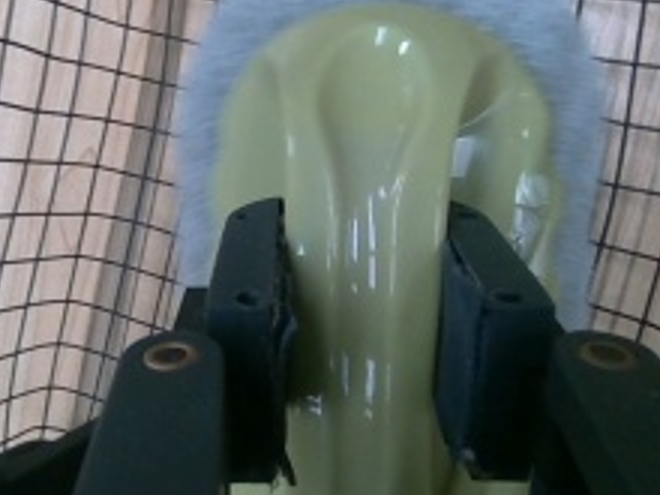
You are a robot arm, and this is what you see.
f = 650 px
the depth at the brush at (382,229)? 0.087 meters
Range to the surface at (364,289)? 0.087 meters
Would you say the basket at (25,82) or the surface at (526,307) is farther from the camera? the basket at (25,82)
Compute the depth of the surface at (487,172) in camera coordinates. 0.106 meters
Length of the straight line joining the surface at (391,250) and the brush at (382,229)? 0.003 meters
